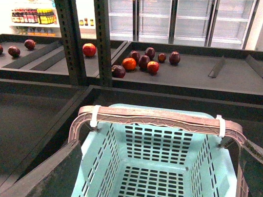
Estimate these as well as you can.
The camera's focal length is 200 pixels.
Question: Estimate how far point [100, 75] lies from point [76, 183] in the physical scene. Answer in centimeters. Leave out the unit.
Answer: 62.9

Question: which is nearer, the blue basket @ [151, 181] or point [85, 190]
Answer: point [85, 190]

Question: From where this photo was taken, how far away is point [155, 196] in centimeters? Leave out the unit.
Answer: 50.3

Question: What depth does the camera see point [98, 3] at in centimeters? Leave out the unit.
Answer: 73.3

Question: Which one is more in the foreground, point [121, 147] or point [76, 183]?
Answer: point [76, 183]

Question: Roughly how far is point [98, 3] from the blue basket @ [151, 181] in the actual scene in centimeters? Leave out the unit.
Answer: 64.0

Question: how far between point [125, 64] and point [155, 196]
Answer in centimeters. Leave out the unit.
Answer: 91.4

